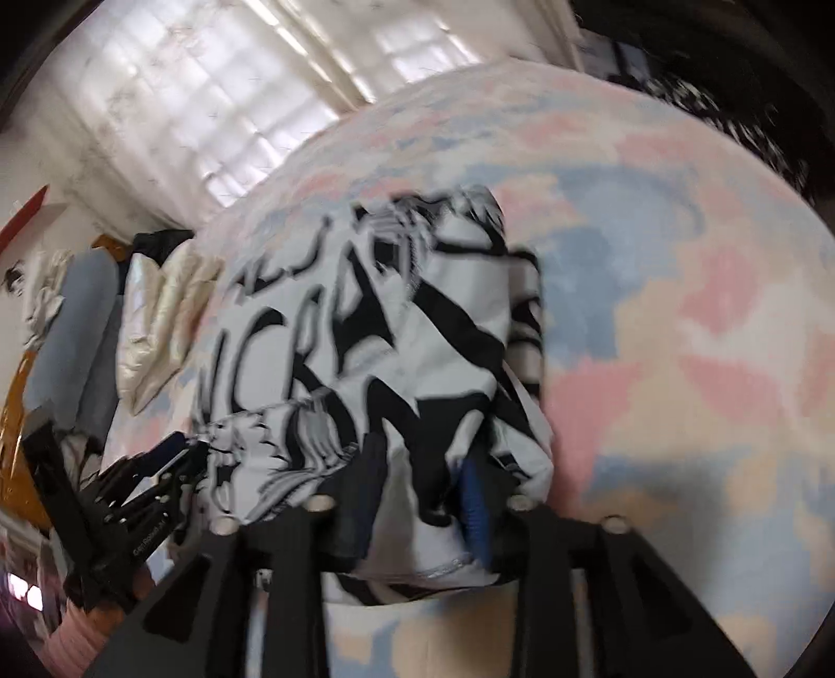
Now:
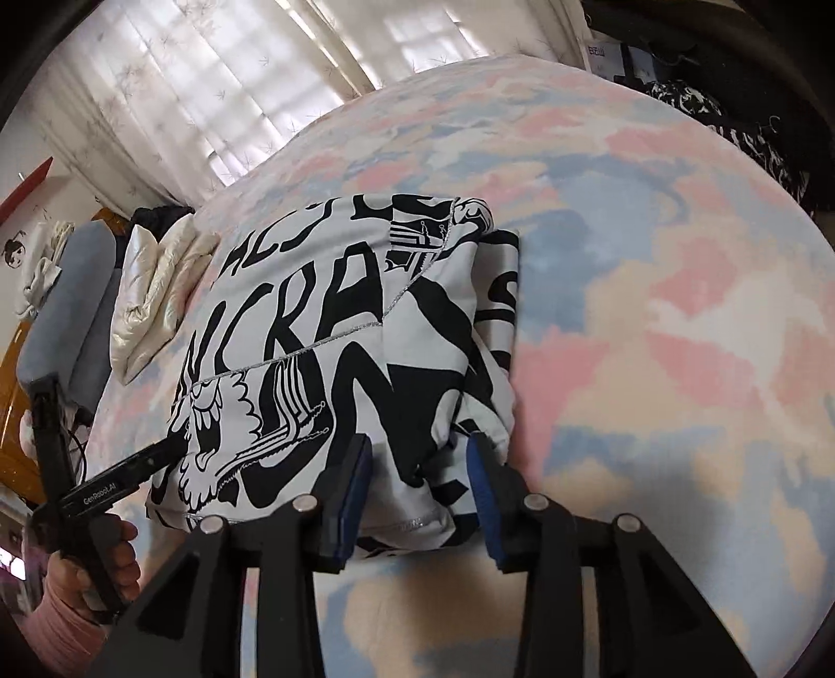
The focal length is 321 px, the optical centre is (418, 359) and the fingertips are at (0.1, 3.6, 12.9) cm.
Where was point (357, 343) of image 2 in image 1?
[378, 378]
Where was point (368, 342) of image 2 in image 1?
[389, 375]
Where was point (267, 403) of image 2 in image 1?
[292, 446]
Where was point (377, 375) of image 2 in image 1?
[407, 414]
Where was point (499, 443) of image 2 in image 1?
[537, 474]
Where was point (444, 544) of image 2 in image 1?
[484, 585]
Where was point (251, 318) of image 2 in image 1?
[263, 351]
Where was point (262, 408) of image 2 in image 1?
[289, 451]
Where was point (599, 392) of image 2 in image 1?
[635, 418]
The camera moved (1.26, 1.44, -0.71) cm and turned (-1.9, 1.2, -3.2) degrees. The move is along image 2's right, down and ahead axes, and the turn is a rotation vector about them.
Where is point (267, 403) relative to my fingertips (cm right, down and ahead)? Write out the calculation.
Match in image 1: (292, 446)
Lens distortion: too large to triangulate
Depth by eye ≈ 17.8 cm
Right of the camera ≈ -9.2 cm
Down from the camera ≈ 2.7 cm
Offset = (right, down, depth) - fingertips = (-9.2, 2.7, 17.8) - (0.1, 3.6, 12.9) = (-9.3, -0.9, 4.9) cm
Between the fingers? no
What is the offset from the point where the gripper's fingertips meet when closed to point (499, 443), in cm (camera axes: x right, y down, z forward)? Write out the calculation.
Match in image 1: (537, 474)
Lens distortion: too large to triangulate
Depth by eye ≈ 12.3 cm
Right of the camera ≈ 3.2 cm
Down from the camera ≈ 3.4 cm
Offset = (right, down, depth) - fingertips = (3.2, 3.4, 12.3) - (0.1, 3.6, 12.9) = (3.1, -0.2, -0.6) cm
Between the fingers? maybe
